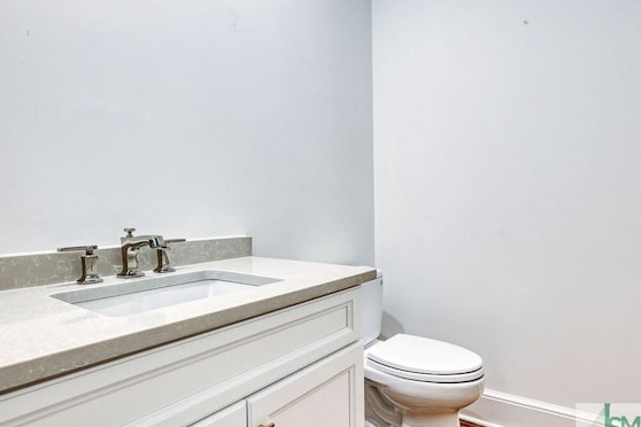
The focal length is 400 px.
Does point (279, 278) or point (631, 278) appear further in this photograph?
point (631, 278)

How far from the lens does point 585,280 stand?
61.5 inches

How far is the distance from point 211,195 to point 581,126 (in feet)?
4.77

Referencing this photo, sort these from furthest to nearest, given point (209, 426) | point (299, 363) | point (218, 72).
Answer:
1. point (218, 72)
2. point (299, 363)
3. point (209, 426)

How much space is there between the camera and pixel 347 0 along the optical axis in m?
1.94

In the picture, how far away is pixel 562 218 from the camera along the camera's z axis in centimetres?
160

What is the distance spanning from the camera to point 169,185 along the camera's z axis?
1.19m

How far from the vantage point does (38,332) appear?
1.85 feet

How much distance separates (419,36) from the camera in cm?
194

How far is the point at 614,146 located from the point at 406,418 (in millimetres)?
1307

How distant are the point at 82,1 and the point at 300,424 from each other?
1.14m

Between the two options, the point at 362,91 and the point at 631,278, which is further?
the point at 362,91

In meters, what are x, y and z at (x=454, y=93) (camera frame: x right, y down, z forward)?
(0.64, -0.57, 1.85)

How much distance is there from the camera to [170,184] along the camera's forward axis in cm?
120

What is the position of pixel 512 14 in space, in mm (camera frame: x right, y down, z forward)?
(841, -870, 1692)

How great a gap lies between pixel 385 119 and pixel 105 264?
152 centimetres

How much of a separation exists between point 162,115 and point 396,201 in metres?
1.24

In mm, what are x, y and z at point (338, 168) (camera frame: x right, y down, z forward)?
(86, -215, 1866)

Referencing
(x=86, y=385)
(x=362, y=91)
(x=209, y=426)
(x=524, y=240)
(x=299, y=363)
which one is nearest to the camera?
(x=86, y=385)

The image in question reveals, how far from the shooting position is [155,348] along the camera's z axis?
1.95 ft

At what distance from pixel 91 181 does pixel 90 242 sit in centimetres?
16

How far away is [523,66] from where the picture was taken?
167cm
